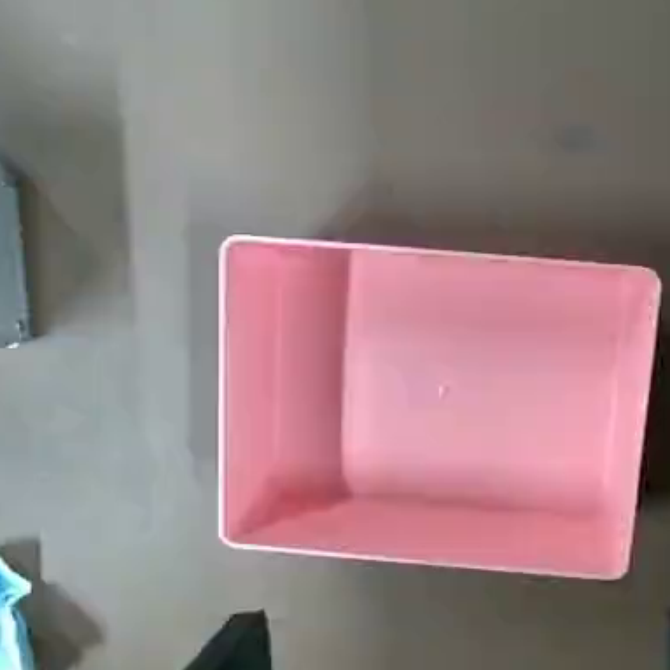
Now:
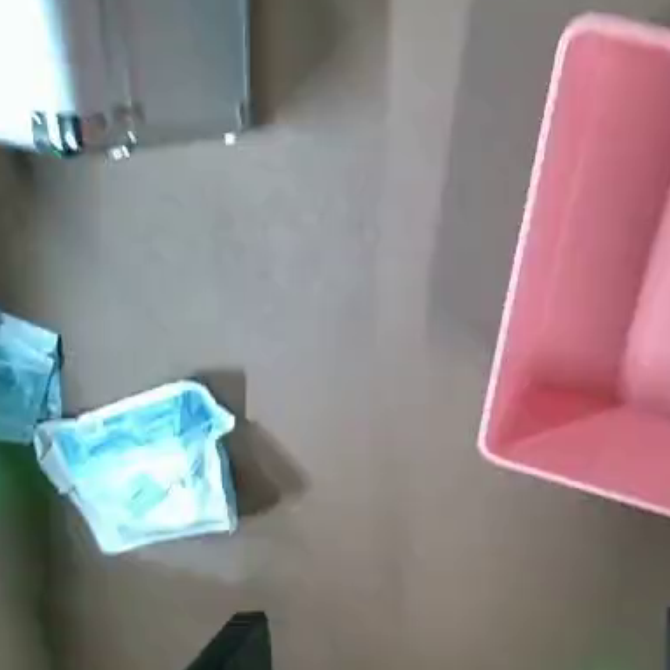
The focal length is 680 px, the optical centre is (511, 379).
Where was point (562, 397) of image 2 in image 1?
[301, 500]
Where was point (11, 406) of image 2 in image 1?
out of view
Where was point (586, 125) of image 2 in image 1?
[277, 301]
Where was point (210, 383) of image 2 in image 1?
[5, 554]
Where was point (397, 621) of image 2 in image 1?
out of view
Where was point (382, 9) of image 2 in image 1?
[125, 245]
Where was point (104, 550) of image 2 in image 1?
out of view
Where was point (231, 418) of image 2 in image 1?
[28, 584]
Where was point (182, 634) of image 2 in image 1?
out of view
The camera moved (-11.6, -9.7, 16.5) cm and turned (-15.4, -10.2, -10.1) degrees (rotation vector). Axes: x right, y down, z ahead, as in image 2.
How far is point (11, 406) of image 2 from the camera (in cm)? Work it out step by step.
In image 1: out of view, so can't triangulate
Estimated depth ≈ 60.6 cm
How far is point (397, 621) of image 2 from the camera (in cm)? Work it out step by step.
In image 1: out of view, so can't triangulate
Estimated depth ≈ 63.2 cm
